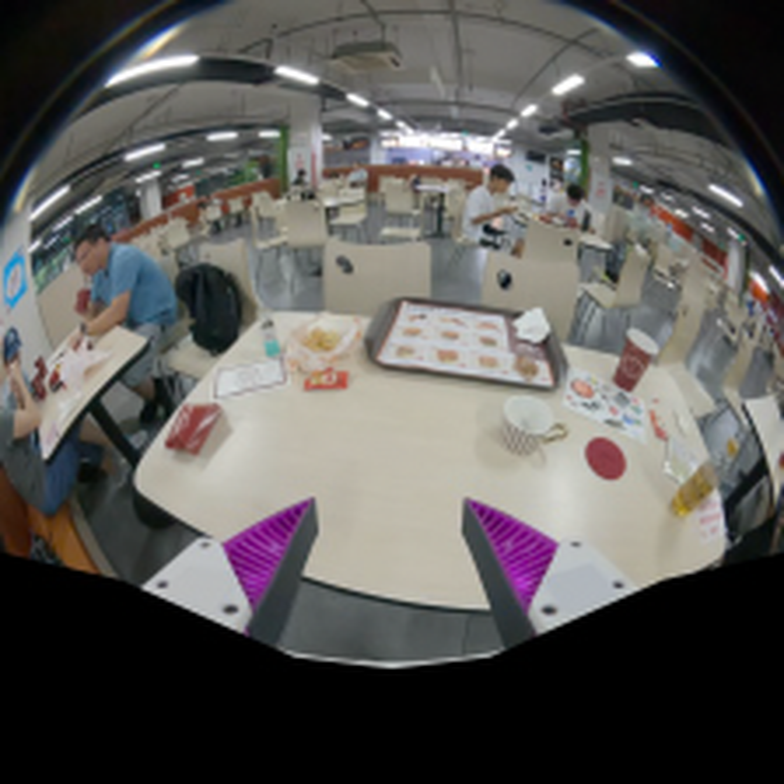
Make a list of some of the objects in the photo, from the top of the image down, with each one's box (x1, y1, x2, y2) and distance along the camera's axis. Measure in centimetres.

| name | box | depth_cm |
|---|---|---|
| beige chair | [382, 186, 420, 245] | 331.8 |
| beige chair | [329, 203, 368, 242] | 331.9 |
| beige chair | [525, 220, 581, 266] | 150.6 |
| beige chair | [322, 238, 430, 315] | 92.4 |
| beige chair | [161, 238, 262, 382] | 118.9 |
| beige chair | [581, 245, 651, 336] | 151.5 |
| beige chair | [483, 252, 578, 343] | 85.5 |
| black backpack | [175, 262, 242, 357] | 105.2 |
| brown serving tray | [364, 298, 567, 392] | 61.5 |
| white crumpled napkin | [514, 308, 550, 343] | 67.5 |
| food basket | [287, 315, 360, 374] | 59.8 |
| red paper cup | [612, 329, 658, 392] | 47.0 |
| red food box | [304, 368, 350, 392] | 57.3 |
| red food box | [164, 402, 220, 455] | 43.8 |
| red round coaster | [584, 438, 626, 480] | 42.1 |

